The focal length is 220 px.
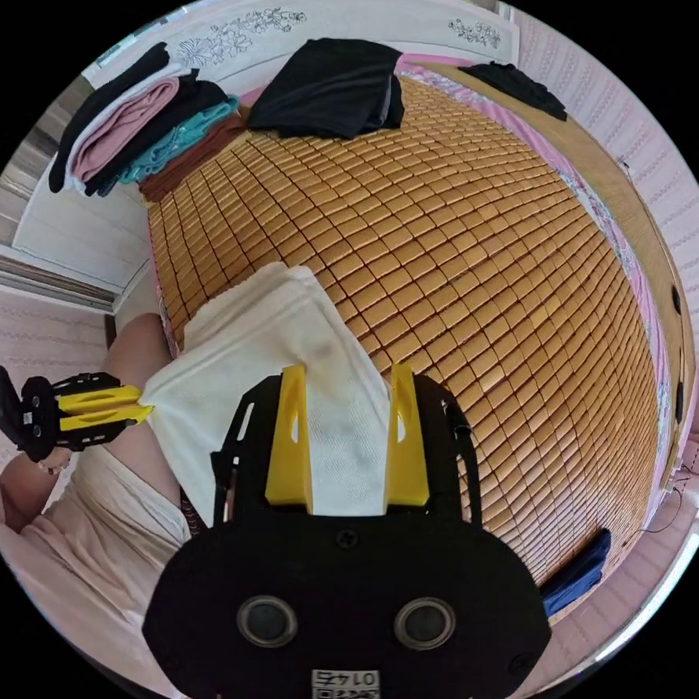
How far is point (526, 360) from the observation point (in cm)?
26.9

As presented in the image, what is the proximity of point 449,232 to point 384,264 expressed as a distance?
4.93 inches

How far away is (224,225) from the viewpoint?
0.32 metres

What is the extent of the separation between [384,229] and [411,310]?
0.13 meters

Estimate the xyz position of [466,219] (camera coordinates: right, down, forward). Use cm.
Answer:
(19.0, -21.5, 29.5)

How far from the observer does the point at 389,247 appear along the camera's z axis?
294 millimetres

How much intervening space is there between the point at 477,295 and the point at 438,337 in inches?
3.60

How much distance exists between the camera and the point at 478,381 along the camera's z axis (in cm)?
27.0

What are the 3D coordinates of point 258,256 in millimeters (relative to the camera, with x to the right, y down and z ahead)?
(-138, -144, 301)

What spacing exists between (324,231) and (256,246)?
0.357ft

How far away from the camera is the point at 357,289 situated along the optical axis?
0.944 ft

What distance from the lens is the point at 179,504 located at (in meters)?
0.29

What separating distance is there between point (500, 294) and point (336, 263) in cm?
24.9

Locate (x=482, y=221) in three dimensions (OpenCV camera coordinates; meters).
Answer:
(0.223, -0.218, 0.294)

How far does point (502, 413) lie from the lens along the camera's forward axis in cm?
26.3

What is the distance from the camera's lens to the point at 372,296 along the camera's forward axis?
0.29 metres

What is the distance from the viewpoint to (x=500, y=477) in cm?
24.9

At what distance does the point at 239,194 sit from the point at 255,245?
0.14m
